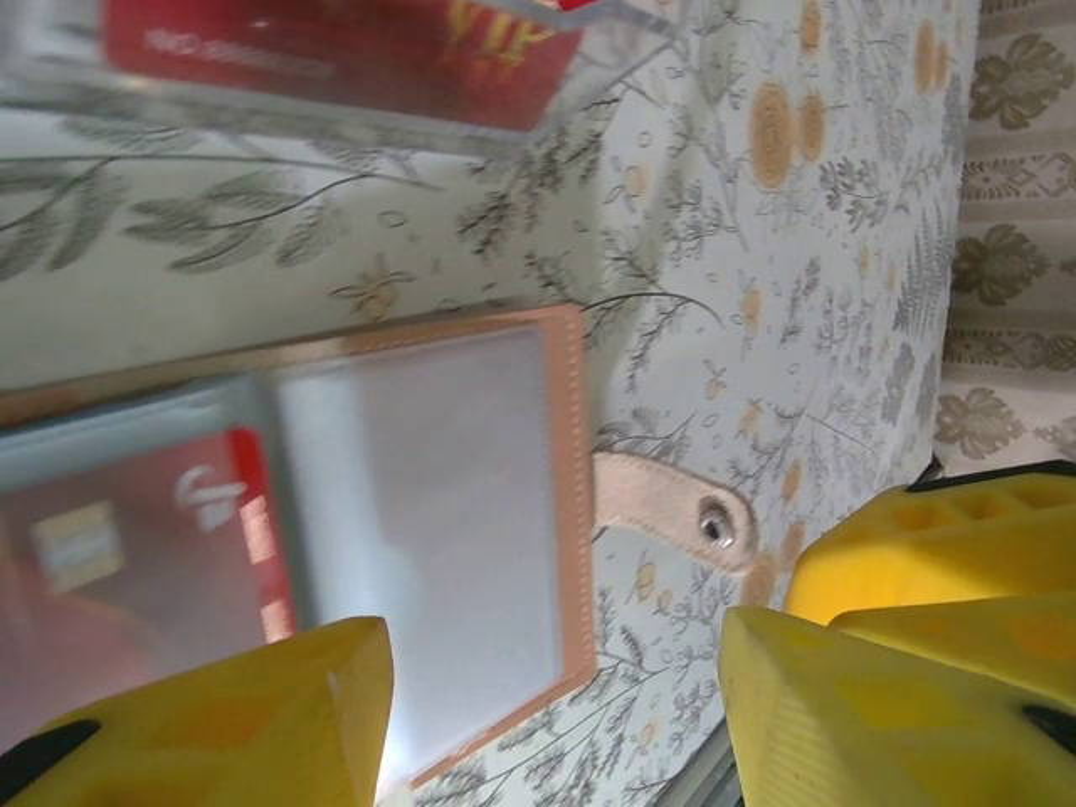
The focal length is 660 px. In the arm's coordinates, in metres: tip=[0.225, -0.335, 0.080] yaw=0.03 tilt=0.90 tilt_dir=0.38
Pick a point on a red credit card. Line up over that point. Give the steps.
Red credit card: pixel (143, 572)
Where the gripper would land: (353, 556)
Error right in the image ≈ -0.037 m
Error up in the image ≈ 0.010 m, after correcting for the viewing angle (in raw pixels, the point is below the landing spot)
Image right, in the arm's axes = (cos(yaw), sin(yaw)) = (cos(0.03), sin(0.03)) = (1.000, 0.030)
Image up, in the arm's axes = (-sin(yaw), cos(yaw)) = (-0.030, 1.000)
Move = error right × image right + error up × image up = -0.037 × (1.000, 0.030) + 0.010 × (-0.030, 1.000) = (-0.037, 0.009) m
New position = tip + move = (0.225, -0.335) + (-0.037, 0.009) = (0.188, -0.326) m
Distance to move = √((-0.037)² + 0.009²) = 0.038 m
Lined up before moving (within 0.02 m)? 0.038 ≥ 0.02, so no
